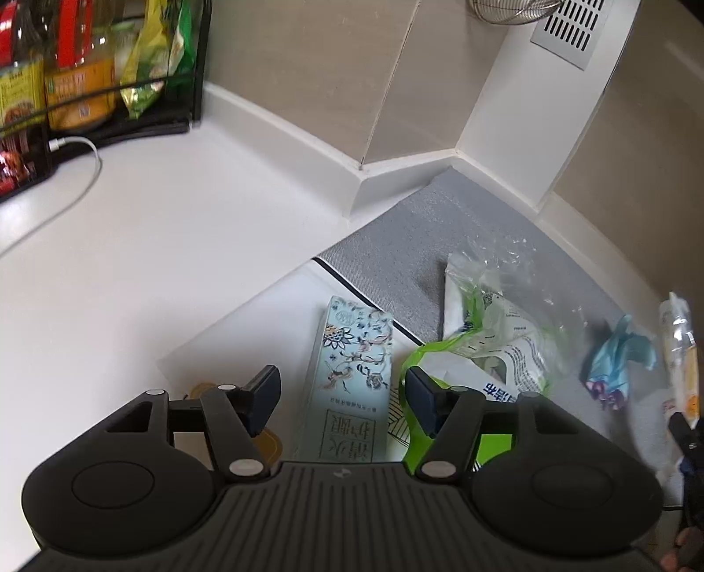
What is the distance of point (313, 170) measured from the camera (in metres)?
0.321

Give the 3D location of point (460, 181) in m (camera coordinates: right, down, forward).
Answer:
(0.152, -0.149, 0.401)

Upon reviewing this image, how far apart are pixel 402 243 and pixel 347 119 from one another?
13.1 cm

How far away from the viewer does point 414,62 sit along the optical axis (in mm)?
234

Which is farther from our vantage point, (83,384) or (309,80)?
(309,80)

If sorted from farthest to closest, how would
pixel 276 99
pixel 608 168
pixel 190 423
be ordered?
pixel 608 168
pixel 276 99
pixel 190 423

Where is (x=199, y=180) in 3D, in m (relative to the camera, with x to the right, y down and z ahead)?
(-0.159, -0.124, 0.318)

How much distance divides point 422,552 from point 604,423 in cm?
32.7

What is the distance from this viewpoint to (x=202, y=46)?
31.2cm

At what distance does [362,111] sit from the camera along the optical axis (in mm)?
266

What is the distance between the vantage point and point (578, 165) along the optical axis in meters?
0.425

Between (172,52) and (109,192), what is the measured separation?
0.697 ft

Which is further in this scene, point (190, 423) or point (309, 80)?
point (309, 80)

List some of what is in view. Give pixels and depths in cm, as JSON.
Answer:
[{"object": "pale blue flowered carton", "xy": [350, 379], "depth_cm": 18.8}, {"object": "white counter", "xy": [145, 247], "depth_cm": 23.9}, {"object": "grey mat", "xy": [445, 220], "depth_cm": 35.1}, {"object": "crumpled blue wrapper", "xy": [616, 361], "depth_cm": 25.7}]

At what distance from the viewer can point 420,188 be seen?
0.399m

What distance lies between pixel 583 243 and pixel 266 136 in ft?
1.744

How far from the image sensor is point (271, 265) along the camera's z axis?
260 millimetres

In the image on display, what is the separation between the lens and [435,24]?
0.685ft
